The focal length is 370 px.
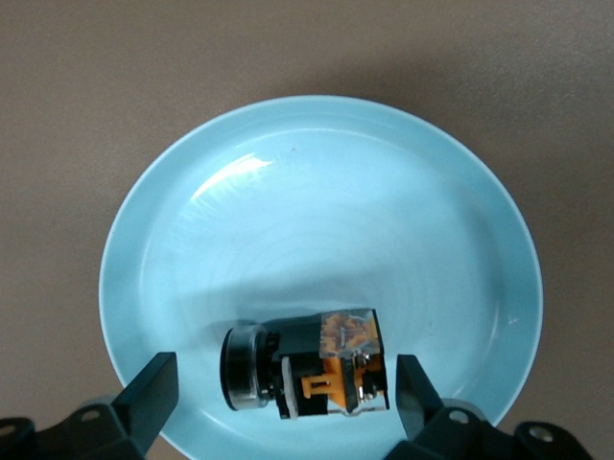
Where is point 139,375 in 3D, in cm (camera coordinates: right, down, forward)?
(-6.0, 5.0, 12.9)

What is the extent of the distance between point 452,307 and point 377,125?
3.42 inches

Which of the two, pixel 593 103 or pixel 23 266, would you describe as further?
pixel 23 266

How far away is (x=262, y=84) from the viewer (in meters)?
0.15

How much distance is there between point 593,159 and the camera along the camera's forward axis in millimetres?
153

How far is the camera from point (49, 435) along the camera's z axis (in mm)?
103

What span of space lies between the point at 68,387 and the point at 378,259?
0.577 ft

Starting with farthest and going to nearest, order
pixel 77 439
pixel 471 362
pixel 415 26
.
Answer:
pixel 471 362
pixel 415 26
pixel 77 439

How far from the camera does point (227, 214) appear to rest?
0.530 ft

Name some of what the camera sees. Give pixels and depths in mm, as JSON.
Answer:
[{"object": "orange switch", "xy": [307, 373], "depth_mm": 142}, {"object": "blue plate", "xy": [317, 192], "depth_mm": 157}]

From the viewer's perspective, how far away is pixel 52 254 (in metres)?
0.18

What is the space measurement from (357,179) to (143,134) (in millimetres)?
94

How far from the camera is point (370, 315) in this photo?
16.3 centimetres

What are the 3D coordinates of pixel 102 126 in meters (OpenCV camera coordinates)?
(-0.090, -0.047, 0.160)

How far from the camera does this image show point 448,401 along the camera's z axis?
15.7cm

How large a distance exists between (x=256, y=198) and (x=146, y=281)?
63mm

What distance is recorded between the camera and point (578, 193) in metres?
0.16
